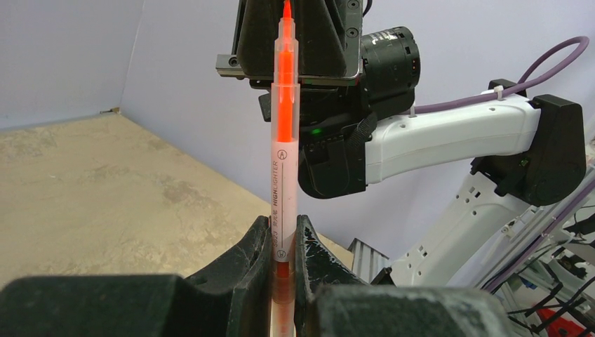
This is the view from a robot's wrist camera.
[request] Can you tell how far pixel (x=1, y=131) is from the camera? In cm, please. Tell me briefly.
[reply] I'd say 54.3 cm.
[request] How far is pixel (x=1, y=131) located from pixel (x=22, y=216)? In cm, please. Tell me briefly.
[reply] Looks like 23.3 cm.
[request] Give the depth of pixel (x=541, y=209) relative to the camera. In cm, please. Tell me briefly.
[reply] I'd say 65.1 cm.
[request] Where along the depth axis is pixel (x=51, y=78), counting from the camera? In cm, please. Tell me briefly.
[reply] Pixel (x=51, y=78) sits about 61.4 cm away.
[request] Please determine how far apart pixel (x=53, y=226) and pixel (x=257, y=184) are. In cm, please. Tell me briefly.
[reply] Around 43.0 cm.
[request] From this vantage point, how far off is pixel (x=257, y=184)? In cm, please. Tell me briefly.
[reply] I'd estimate 78.4 cm.
